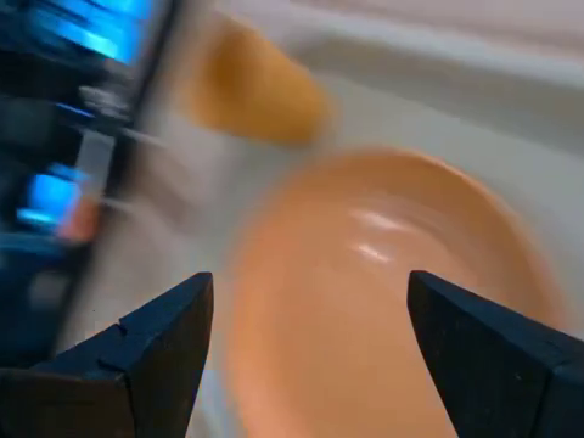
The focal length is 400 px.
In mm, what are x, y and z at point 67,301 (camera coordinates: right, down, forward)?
(-369, 135, 629)

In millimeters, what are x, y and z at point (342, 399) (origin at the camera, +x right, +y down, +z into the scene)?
(36, 129, 281)

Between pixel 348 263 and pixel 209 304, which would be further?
pixel 348 263

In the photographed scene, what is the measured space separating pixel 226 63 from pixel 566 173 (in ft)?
0.714

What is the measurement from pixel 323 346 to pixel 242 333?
7.4 centimetres

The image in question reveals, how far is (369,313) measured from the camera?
10.91 inches

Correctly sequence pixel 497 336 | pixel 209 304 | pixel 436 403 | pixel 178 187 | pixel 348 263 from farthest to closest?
pixel 178 187
pixel 348 263
pixel 436 403
pixel 209 304
pixel 497 336

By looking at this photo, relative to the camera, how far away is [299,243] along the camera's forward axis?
12.55 inches

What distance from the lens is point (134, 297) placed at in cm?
50.3

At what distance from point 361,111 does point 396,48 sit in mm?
51

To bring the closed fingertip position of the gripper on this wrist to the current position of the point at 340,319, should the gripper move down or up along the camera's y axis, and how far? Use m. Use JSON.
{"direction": "down", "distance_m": 0.055}

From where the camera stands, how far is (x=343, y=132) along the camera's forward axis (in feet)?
1.051

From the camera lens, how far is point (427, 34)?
28.6 cm

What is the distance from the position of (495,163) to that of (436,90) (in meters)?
0.067

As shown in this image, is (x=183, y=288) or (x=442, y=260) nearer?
(x=183, y=288)

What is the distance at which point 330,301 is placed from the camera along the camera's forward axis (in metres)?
0.298

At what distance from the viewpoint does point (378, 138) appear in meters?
0.298

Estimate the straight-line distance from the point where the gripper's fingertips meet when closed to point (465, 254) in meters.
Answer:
0.161

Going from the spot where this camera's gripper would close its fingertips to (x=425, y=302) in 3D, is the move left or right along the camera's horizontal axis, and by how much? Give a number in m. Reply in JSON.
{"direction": "right", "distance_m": 0.026}

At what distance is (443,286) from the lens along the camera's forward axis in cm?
9.6

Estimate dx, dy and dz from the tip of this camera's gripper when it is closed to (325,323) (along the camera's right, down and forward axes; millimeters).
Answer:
(19, 60, 190)

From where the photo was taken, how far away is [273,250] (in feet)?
1.081

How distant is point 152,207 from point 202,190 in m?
0.107

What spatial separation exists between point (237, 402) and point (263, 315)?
71 millimetres

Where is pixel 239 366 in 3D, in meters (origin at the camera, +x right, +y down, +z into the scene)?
(-0.044, 0.123, 0.324)

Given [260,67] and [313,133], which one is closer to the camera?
[260,67]

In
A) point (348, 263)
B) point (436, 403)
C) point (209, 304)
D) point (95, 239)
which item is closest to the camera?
point (209, 304)
